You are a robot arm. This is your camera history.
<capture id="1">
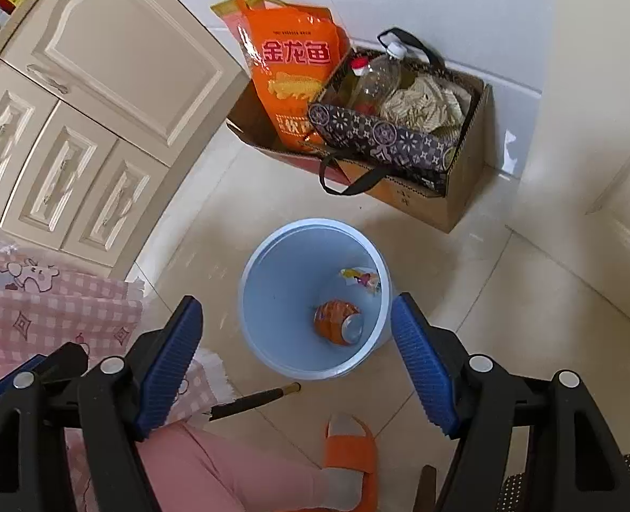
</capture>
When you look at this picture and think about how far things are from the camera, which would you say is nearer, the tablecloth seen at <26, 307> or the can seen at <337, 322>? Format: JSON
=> {"estimate": "tablecloth"}
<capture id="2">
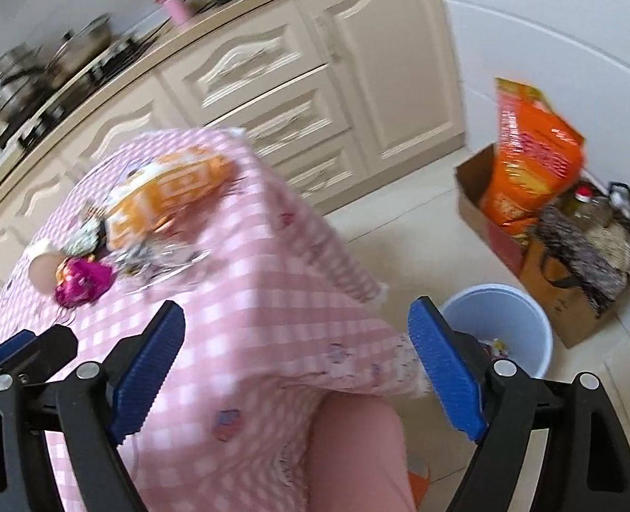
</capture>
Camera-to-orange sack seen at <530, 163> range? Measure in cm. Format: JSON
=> {"estimate_cm": 67}
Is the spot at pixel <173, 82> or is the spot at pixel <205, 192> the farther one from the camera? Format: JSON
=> {"estimate": "spot at pixel <173, 82>"}
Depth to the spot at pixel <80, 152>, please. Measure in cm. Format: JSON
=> {"estimate_cm": 76}
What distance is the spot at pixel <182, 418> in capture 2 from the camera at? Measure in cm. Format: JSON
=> {"estimate_cm": 16}
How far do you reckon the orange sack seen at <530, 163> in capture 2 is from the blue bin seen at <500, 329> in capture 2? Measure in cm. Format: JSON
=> {"estimate_cm": 40}
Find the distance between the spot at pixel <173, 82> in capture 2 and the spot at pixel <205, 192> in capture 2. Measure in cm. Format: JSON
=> {"estimate_cm": 65}
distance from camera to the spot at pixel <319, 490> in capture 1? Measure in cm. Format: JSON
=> {"estimate_cm": 47}
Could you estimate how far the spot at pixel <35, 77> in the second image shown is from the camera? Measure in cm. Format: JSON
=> {"estimate_cm": 75}
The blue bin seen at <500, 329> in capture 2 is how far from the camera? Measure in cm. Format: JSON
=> {"estimate_cm": 67}
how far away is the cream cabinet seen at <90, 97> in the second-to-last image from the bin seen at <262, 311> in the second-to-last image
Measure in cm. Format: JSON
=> {"estimate_cm": 71}
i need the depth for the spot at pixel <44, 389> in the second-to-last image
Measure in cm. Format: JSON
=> {"estimate_cm": 6}
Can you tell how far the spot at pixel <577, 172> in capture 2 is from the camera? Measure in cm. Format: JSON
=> {"estimate_cm": 57}
